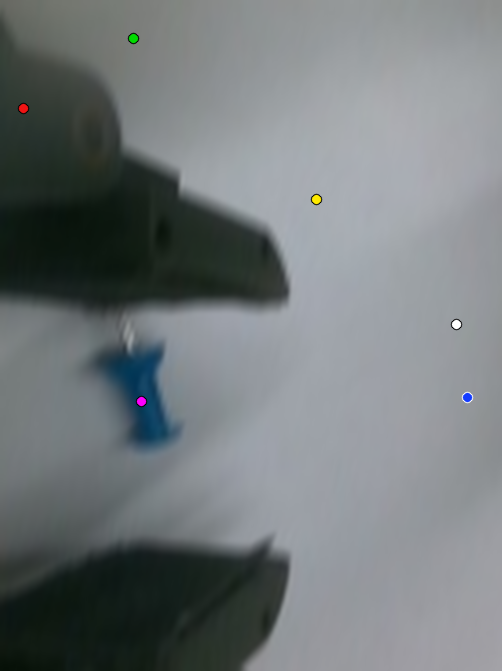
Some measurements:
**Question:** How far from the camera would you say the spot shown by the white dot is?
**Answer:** 14 cm

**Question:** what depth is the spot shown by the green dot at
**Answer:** 12 cm

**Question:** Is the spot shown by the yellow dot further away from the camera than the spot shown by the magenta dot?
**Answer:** yes

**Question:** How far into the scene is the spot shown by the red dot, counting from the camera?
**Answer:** 6 cm

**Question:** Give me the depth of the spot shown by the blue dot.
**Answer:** 14 cm

